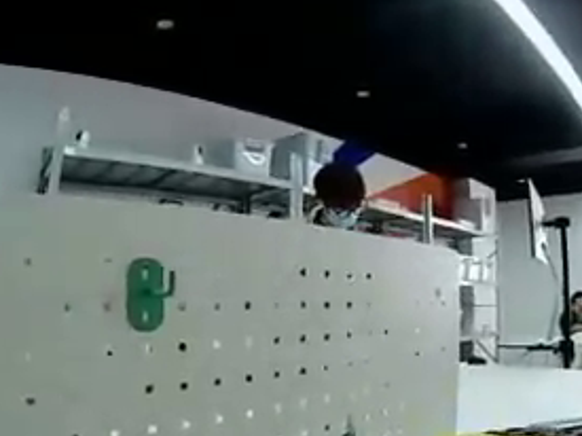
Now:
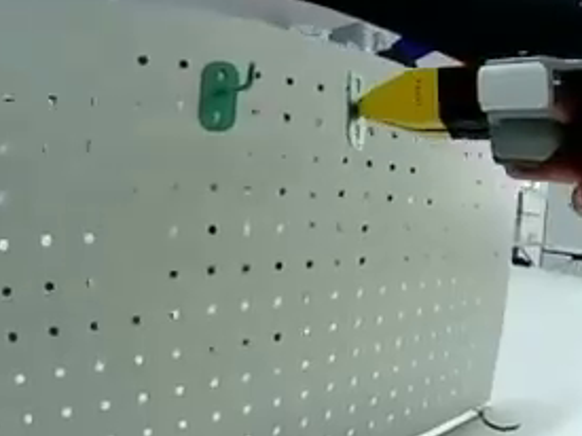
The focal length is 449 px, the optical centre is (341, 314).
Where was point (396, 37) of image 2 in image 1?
[339, 143]
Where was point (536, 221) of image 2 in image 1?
[489, 311]
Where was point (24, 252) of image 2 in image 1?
out of view
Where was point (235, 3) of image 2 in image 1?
[183, 112]
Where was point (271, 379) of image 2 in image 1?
out of view
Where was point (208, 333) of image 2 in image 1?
out of view
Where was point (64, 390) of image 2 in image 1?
out of view
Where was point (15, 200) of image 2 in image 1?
out of view
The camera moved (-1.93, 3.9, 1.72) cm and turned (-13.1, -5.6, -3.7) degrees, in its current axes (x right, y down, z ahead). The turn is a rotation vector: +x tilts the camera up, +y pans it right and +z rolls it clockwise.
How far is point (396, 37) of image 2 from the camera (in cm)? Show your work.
In image 1: (339, 143)
Lens distortion: too large to triangulate
Depth by eye ≈ 322.2 cm
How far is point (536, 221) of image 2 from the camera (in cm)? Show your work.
In image 1: (489, 311)
Lens distortion: too large to triangulate
Depth by eye ≈ 440.6 cm
